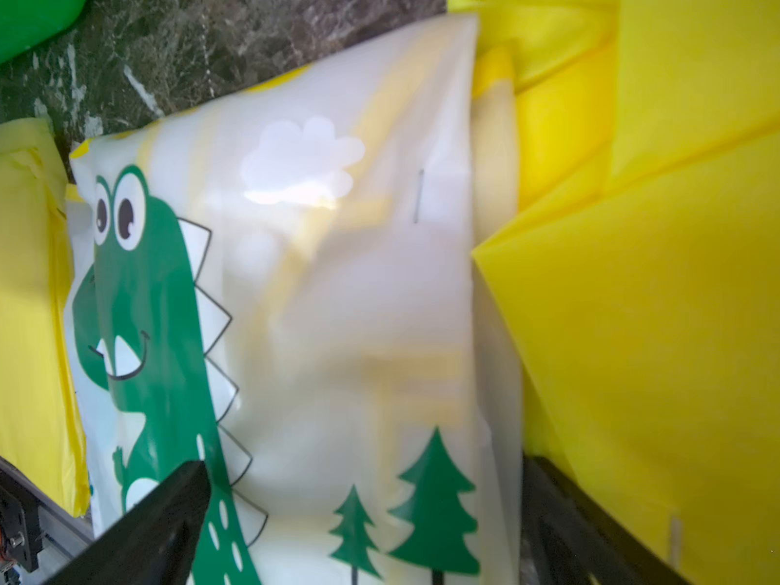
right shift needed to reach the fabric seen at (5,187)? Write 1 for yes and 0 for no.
0

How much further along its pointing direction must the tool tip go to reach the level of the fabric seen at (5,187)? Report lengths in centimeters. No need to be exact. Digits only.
16

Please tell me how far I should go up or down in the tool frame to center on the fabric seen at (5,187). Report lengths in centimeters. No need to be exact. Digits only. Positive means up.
+5

